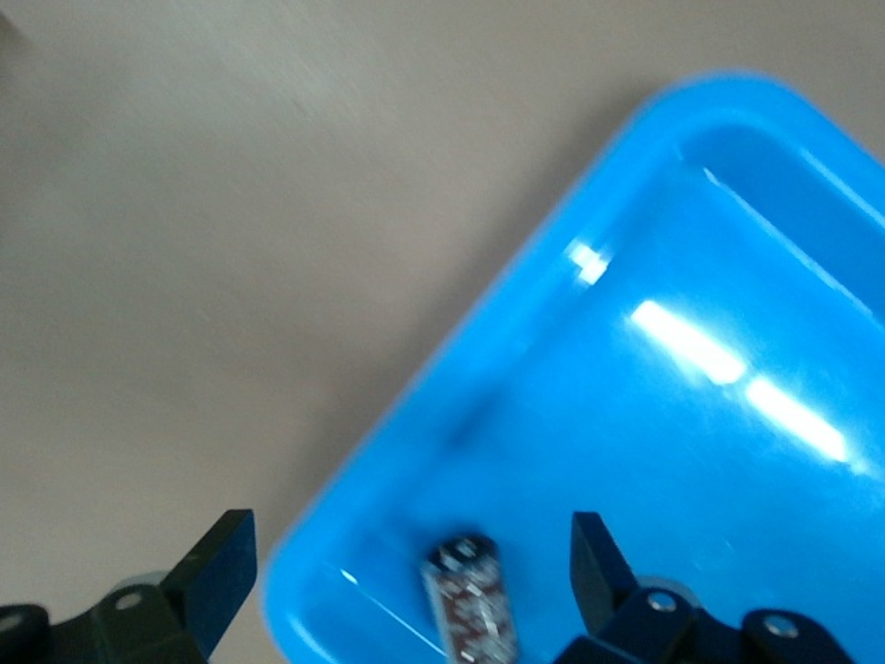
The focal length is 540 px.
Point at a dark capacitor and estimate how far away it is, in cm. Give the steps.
Location: (470, 598)
Endpoints: (433, 611), (506, 594)
Apparent span = sqrt((506 - 433)^2 + (611 - 594)^2) = 75 px
Actual span ≈ 2.8 cm
Depth = focal length * actual span / apparent span = 540 * 2.8 / 75 = 20.2 cm
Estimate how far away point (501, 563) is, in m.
0.219
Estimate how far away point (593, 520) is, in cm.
14.2
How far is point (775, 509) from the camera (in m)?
0.207
